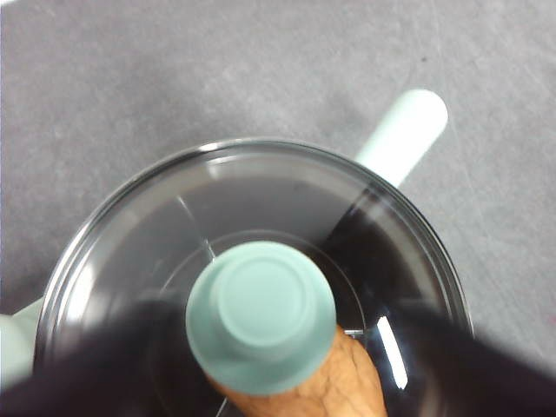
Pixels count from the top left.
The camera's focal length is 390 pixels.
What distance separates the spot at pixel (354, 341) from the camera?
~160 millimeters
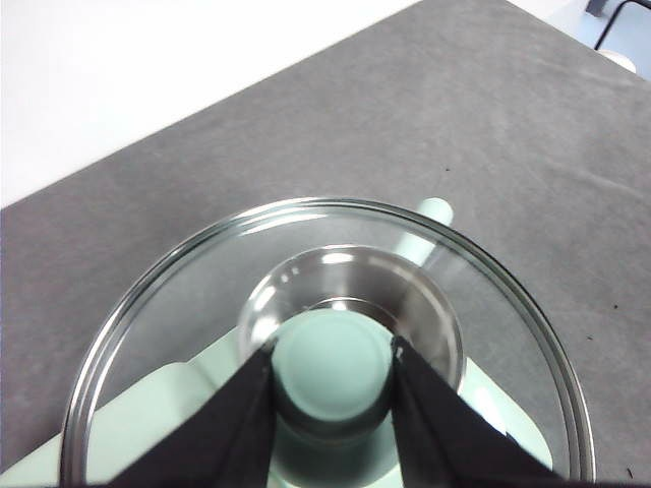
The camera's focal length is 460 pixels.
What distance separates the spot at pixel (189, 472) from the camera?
~70 millimeters
